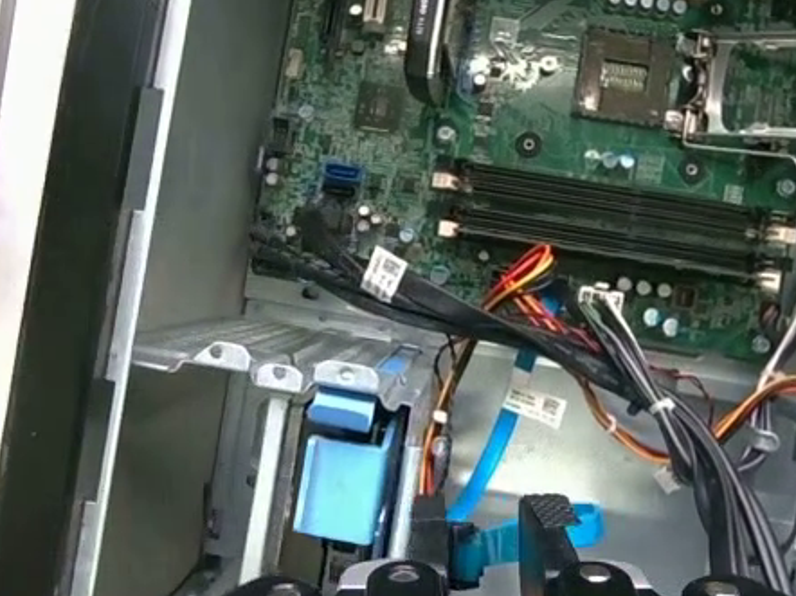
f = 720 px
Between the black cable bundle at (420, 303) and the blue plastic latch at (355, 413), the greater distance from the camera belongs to the black cable bundle.
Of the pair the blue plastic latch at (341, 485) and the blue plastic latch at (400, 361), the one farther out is the blue plastic latch at (400, 361).
